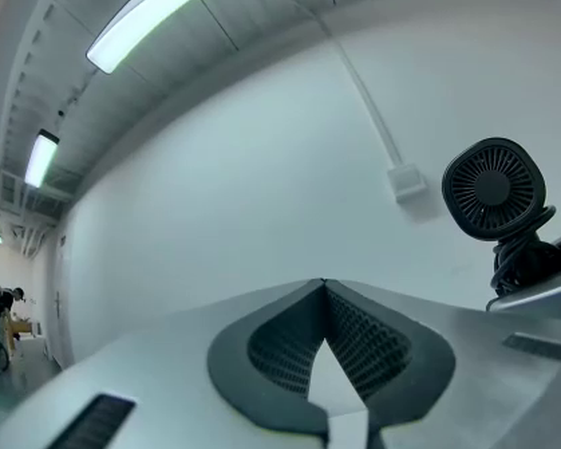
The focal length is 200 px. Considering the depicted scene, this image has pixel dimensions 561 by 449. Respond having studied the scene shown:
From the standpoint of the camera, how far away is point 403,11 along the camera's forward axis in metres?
0.530

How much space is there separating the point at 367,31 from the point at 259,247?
1.059 meters

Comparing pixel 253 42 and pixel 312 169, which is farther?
pixel 253 42

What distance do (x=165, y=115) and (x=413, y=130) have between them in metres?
1.503

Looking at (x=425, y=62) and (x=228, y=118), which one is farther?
(x=228, y=118)

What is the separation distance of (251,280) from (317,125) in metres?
0.575

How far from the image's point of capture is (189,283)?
810 millimetres

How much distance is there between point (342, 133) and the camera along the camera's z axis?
23.49 inches

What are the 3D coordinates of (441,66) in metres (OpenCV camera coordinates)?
(0.573, -0.567, 0.441)

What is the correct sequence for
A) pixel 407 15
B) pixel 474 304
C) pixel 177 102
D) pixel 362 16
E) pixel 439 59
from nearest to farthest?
pixel 474 304 < pixel 439 59 < pixel 407 15 < pixel 362 16 < pixel 177 102

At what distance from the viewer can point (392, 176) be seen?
1.526 ft

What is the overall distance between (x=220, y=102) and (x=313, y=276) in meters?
0.962

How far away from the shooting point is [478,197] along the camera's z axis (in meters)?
0.091

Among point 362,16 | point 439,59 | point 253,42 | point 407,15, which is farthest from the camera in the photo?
point 253,42

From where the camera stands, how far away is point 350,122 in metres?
0.588

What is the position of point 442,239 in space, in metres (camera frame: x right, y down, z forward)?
(0.406, 0.057, 0.420)

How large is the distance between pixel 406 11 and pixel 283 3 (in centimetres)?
70.9

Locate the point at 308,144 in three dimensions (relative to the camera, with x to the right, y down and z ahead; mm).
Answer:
(91, -274, 650)

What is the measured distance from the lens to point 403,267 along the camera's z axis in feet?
1.518

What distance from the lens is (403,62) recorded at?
51.4 cm

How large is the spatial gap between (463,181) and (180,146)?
3.966ft

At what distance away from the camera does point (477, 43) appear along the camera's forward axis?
0.358 meters

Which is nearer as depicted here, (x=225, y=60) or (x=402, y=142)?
(x=402, y=142)
